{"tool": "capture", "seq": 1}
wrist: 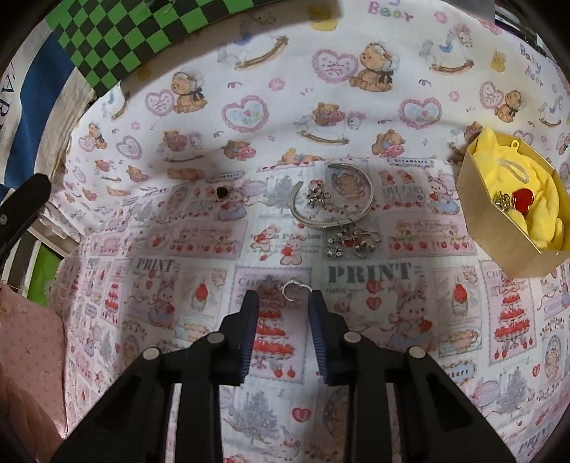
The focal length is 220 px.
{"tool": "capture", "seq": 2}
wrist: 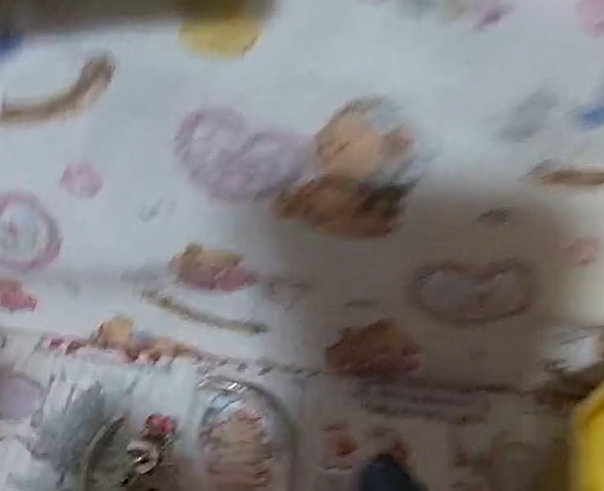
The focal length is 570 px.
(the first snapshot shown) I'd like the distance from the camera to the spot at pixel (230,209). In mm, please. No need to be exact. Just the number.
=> 181
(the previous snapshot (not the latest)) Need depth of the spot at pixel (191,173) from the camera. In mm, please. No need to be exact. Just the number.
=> 211
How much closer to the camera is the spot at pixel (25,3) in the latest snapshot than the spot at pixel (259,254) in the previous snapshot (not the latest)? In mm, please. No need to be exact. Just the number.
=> 52
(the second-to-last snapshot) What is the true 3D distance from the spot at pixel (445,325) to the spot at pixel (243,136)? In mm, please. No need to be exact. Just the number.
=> 197
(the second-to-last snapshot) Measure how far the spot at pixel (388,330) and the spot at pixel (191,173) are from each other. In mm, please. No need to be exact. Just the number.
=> 225
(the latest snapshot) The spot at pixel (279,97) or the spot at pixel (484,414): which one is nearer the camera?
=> spot at pixel (279,97)
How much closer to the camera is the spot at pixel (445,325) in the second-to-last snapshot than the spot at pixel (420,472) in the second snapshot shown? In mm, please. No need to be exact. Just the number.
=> 67
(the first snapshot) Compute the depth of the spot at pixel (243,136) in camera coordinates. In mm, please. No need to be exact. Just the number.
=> 162
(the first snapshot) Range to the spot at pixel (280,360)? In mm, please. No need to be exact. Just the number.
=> 114
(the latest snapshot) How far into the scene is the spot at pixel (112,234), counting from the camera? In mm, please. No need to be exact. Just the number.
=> 145
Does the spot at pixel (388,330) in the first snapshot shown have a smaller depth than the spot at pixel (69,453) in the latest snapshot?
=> yep
